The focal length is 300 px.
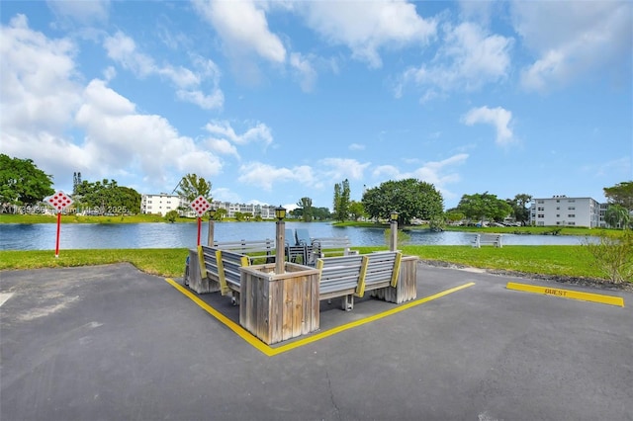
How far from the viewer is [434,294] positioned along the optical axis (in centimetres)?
677

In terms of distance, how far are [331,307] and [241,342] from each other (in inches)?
82.9

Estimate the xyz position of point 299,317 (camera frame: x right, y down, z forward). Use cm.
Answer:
(-25, 153, 427)

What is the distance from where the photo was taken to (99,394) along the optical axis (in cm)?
276

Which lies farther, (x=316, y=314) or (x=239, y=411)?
(x=316, y=314)

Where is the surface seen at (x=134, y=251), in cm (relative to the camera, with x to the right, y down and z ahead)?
(-839, 189, 1380)

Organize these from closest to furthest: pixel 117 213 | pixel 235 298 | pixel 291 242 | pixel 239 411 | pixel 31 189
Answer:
pixel 239 411 < pixel 235 298 < pixel 291 242 < pixel 31 189 < pixel 117 213

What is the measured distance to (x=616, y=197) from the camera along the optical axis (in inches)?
2837

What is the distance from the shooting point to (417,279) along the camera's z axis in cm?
824

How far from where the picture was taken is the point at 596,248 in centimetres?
855

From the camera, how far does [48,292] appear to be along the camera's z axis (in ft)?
20.7

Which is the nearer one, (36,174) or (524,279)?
(524,279)

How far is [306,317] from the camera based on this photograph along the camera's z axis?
14.2 ft

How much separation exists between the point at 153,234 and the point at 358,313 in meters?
36.1

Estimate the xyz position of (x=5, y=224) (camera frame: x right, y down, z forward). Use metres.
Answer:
(-44.57, 2.05, 43.00)

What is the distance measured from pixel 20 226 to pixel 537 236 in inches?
2910

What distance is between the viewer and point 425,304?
233 inches

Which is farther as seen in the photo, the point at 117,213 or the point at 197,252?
the point at 117,213

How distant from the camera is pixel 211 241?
6844mm

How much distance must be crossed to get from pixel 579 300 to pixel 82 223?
2676 inches

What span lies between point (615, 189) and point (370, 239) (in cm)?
7568

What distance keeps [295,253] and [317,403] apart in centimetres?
633

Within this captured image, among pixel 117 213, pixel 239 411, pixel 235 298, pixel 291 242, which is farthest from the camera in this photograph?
pixel 117 213
